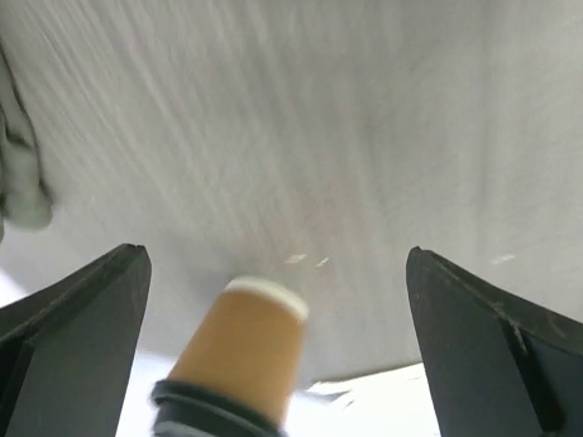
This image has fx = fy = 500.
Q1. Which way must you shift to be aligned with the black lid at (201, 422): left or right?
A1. left

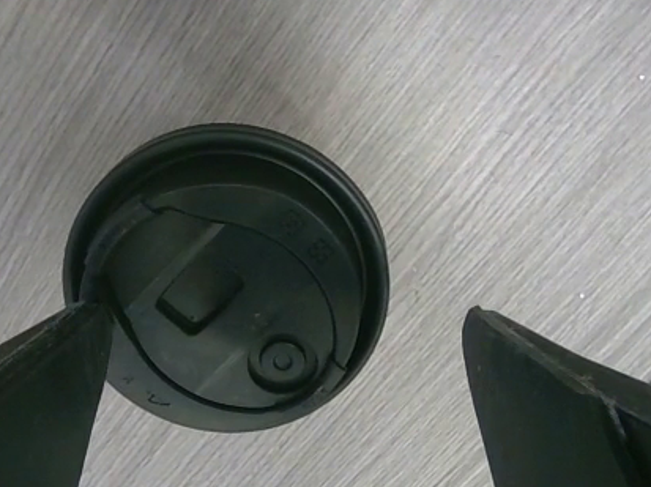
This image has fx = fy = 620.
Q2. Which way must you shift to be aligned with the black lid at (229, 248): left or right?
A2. left

